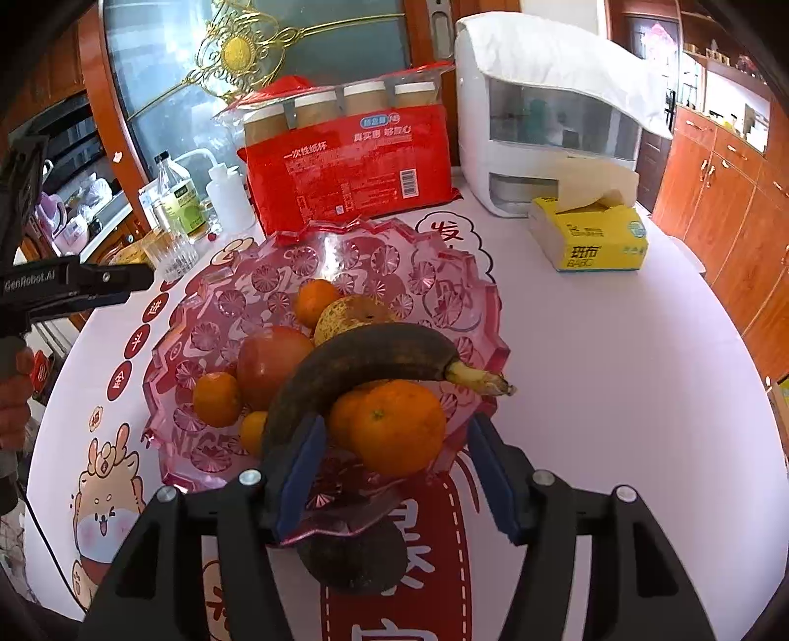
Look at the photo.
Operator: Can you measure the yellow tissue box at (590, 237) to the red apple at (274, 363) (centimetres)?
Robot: 32.3 cm
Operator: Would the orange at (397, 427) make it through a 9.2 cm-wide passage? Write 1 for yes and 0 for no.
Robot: 1
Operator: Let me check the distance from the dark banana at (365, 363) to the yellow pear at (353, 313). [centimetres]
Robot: 5.6 cm
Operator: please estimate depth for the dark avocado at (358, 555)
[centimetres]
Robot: 12.1 cm
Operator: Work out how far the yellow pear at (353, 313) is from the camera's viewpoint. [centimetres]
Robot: 20.7 cm
